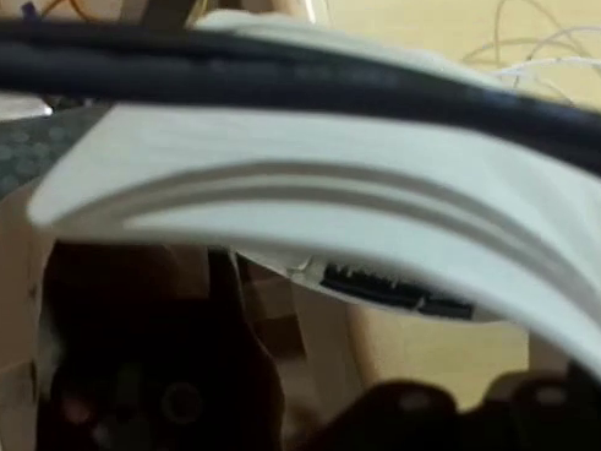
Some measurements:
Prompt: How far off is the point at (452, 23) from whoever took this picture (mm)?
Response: 586

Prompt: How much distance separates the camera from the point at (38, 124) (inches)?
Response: 31.8

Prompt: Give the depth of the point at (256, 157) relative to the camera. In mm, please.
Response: 120

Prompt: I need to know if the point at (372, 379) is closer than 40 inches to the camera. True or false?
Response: True

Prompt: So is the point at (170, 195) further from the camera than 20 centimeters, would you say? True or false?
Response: False

